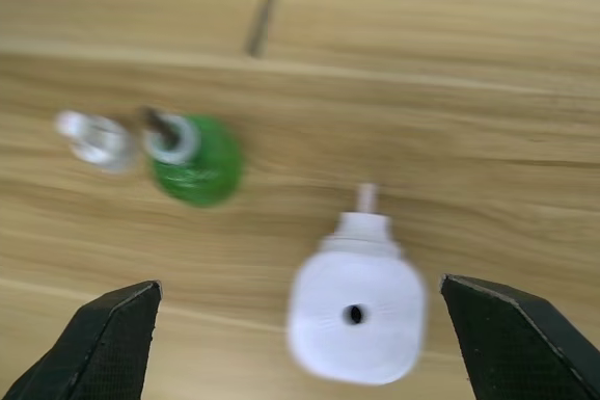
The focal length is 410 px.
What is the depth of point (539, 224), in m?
0.195
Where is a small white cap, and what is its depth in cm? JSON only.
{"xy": [96, 138], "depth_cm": 20.5}
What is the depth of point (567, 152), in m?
0.195
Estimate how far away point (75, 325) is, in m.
0.071
